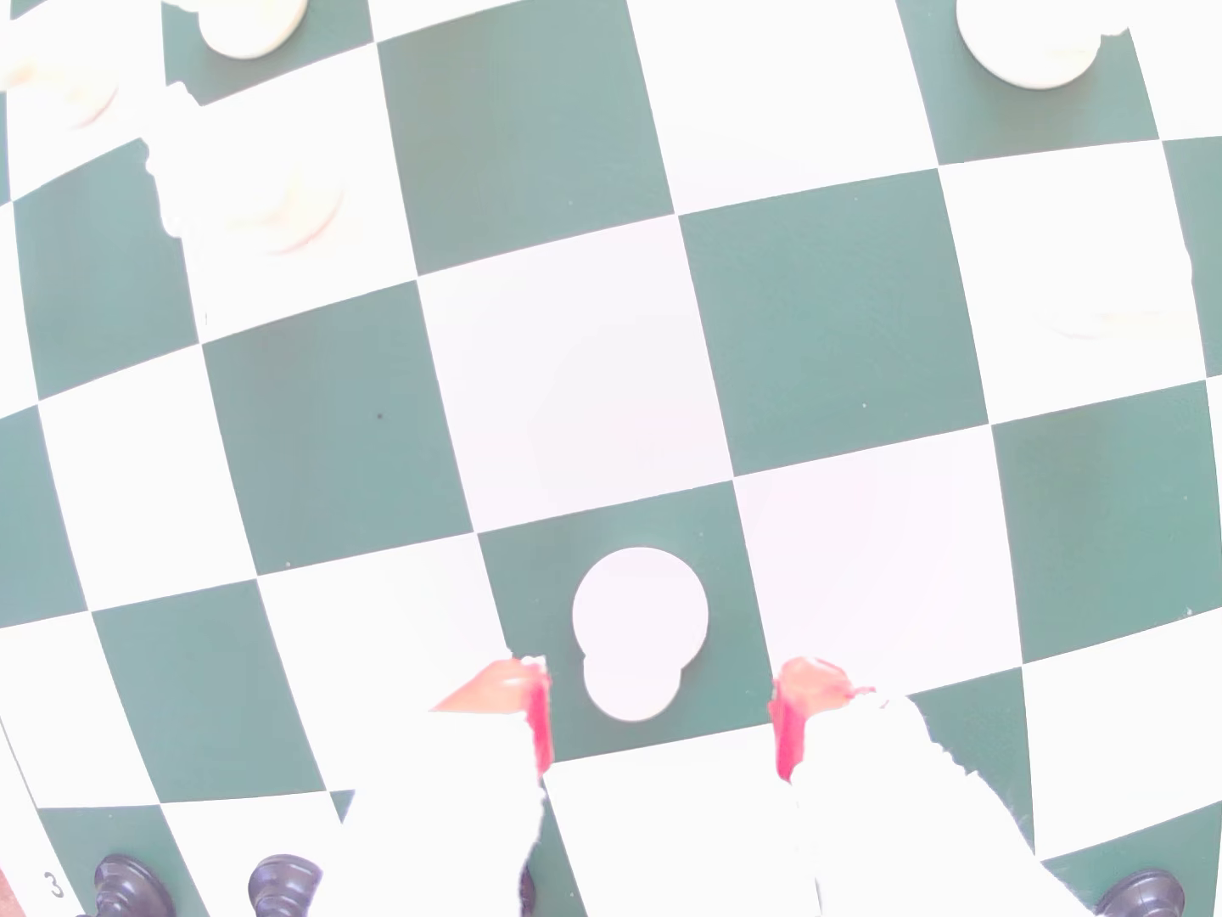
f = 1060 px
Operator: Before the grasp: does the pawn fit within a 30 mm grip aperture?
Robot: yes
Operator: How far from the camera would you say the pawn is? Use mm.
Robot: 144 mm
